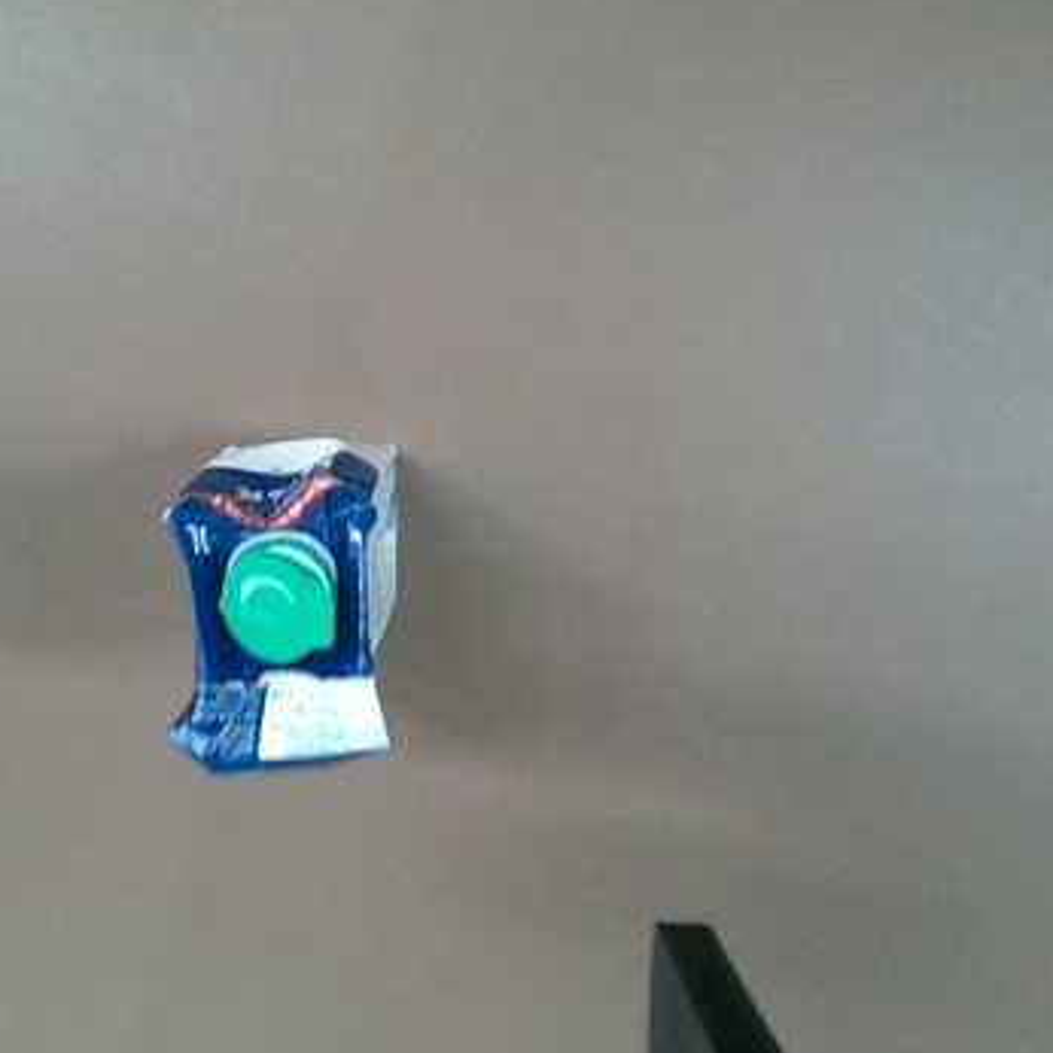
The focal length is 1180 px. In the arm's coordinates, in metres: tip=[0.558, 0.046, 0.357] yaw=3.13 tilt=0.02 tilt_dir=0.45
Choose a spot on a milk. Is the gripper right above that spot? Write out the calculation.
Milk: at (284, 613)
Going straight down, the gripper lands at: (360, 665)
Error right in the picture ≈ -0.020 m
Error up in the picture ≈ 0.016 m
Picture right, in the arm's axes = (cos(yaw), sin(yaw)) = (cos(3.13), sin(3.13)) = (-1.000, 0.012)
Picture up, in the arm's axes = (-sin(yaw), cos(yaw)) = (-0.012, -1.000)
Move = error right × picture right + error up × picture up = -0.020 × (-1.000, 0.012) + 0.016 × (-0.012, -1.000) = (0.020, -0.016) m
Goal = tip + move = (0.558, 0.046) + (0.020, -0.016) = (0.578, 0.030) m
Distance to move = √(0.020² + (-0.016)²) = 0.026 m
Lined up (within 0.02 m)? 0.026 ≥ 0.02, so no
